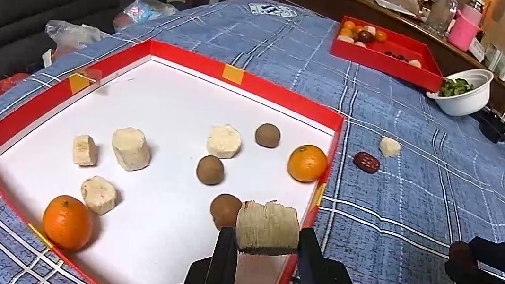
- Identify the pale sugarcane chunk and give its position relative to the camera as x, y, z in centimetres, using the axes x forward, y right, z up.
= 10.8, 0.2, -2.3
